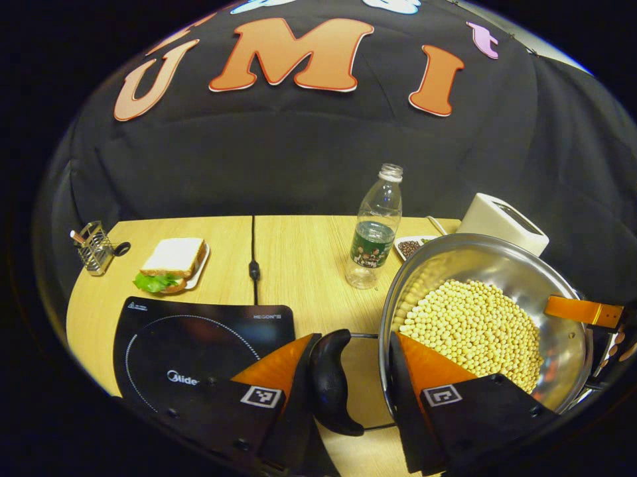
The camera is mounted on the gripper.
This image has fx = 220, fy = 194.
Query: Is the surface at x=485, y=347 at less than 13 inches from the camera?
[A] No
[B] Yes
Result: B
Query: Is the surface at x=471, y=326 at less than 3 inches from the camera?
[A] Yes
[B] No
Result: B
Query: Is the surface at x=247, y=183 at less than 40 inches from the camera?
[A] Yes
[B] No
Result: A
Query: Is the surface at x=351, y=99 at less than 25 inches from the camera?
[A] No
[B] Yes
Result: B
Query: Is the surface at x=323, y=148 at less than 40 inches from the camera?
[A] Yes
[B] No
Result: A
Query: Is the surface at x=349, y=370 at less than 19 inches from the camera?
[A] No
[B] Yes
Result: B
